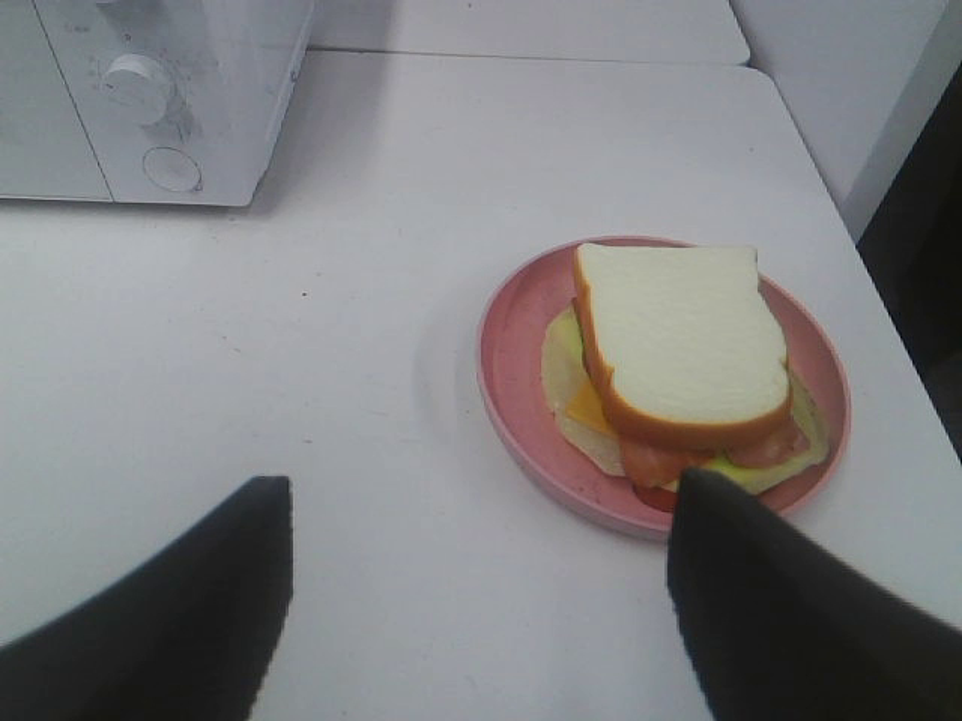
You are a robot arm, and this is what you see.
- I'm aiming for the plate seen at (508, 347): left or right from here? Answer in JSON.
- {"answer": "right"}
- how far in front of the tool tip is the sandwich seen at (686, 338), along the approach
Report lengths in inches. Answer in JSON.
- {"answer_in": 10.6}
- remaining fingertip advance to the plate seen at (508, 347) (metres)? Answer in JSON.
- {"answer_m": 0.315}
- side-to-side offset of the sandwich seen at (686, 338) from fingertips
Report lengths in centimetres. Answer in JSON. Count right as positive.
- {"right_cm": 11.4}
